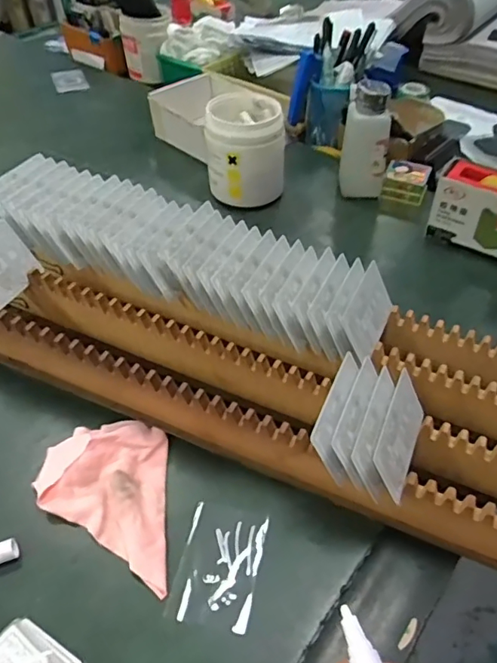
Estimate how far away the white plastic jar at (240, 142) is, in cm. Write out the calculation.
Edges: (244, 90), (244, 209)
True span ~ 14.8 cm
Span in the image = 209 - 90 = 119 px
Focal length ~ 510 px
Distance from the camera = focal length * true span / span in the image = 510 * 14.8 / 119 = 63.4 cm
